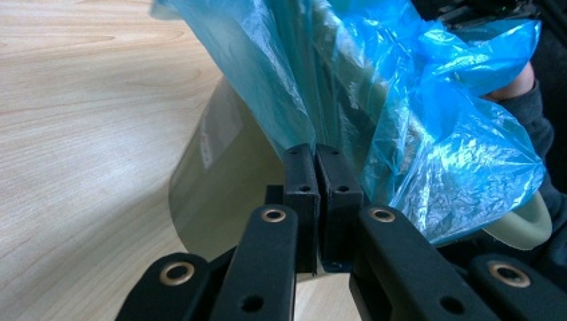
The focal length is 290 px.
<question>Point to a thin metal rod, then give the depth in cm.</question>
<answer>Not found.</answer>
<question>Distance of point (238, 66) from the lens in cm?</question>
<answer>12.4 cm.</answer>
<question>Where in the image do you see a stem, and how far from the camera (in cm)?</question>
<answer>Stem not found.</answer>
<question>How far off is point (289, 141) from whoever took this picture in cm?</question>
<answer>12.4 cm.</answer>
